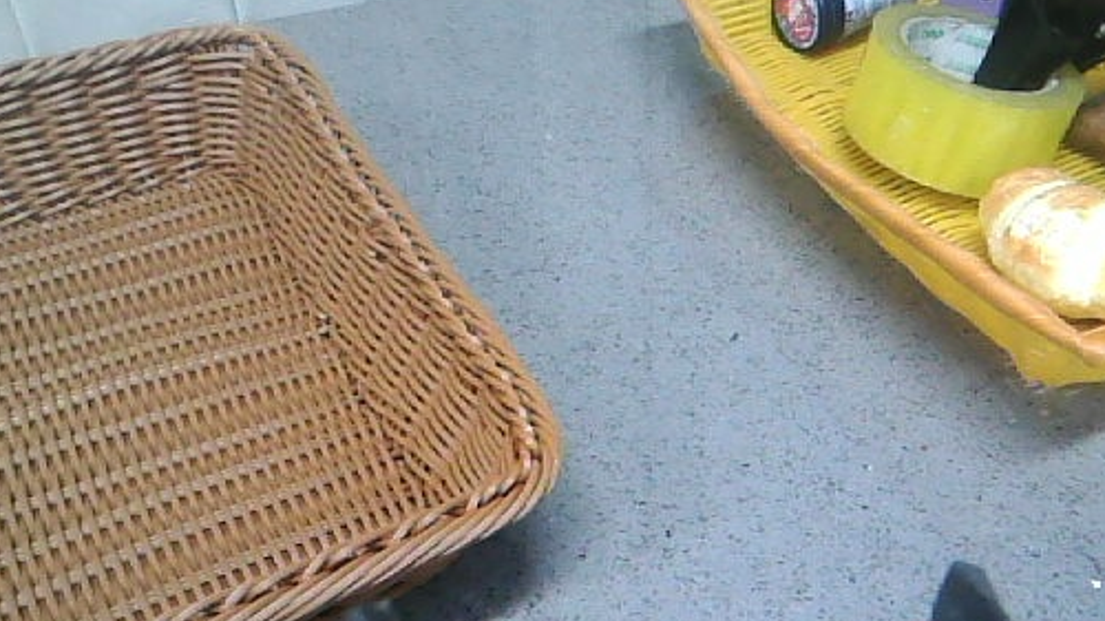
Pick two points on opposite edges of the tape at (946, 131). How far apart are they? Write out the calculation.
Physical size: about 10.5 cm
Edge pixels: (864, 55), (1056, 151)
Size in pixels = sqrt((1056 - 864)^2 + (151 - 55)^2) = 215 px
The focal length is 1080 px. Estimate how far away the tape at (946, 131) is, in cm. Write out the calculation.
Distance = focal length * physical size / size in pixels = 1080 * 10.5 / 215 = 52.7 cm
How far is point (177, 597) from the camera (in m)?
0.354
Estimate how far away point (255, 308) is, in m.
0.456
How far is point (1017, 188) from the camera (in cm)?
47.4
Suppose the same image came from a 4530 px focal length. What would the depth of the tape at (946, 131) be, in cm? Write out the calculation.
Distance = focal length * physical size / size in pixels = 4530 * 10.5 / 215 = 221.2 cm
